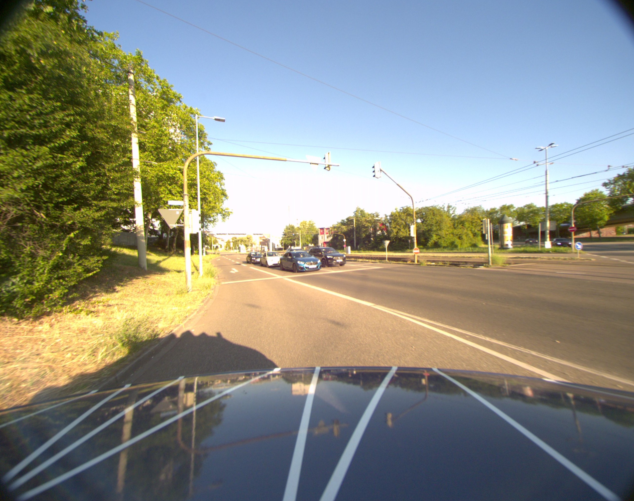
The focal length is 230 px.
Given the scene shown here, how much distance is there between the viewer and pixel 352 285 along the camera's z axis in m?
9.95

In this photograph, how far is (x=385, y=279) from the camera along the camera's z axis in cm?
1125

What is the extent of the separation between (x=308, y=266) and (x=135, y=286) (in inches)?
322

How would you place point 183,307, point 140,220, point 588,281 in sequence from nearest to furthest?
point 183,307
point 588,281
point 140,220

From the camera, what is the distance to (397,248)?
57349 mm

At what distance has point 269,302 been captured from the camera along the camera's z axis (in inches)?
289

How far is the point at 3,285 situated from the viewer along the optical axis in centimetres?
439

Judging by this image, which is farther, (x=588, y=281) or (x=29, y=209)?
(x=588, y=281)

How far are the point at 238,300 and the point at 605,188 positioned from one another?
81399 millimetres

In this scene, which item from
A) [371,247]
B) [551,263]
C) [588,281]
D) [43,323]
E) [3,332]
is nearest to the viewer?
[3,332]

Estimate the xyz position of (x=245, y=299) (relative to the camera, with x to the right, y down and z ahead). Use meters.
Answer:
(-2.56, 1.74, 8.08)

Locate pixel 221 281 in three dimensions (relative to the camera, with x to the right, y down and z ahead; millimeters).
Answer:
(-5756, 1853, 13713)

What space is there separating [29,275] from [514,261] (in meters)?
26.0

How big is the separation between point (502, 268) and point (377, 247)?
49419 millimetres

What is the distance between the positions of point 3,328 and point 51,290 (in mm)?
785

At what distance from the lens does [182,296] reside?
753cm

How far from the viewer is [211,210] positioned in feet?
137

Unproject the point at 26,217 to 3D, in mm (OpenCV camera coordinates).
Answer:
(-5146, -584, 4071)

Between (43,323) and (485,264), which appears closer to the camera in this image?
(43,323)

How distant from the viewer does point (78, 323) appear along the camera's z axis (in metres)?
4.51

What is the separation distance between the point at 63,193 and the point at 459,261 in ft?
77.8

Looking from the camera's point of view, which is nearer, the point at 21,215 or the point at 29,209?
the point at 21,215

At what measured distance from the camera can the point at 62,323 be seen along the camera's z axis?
437 cm
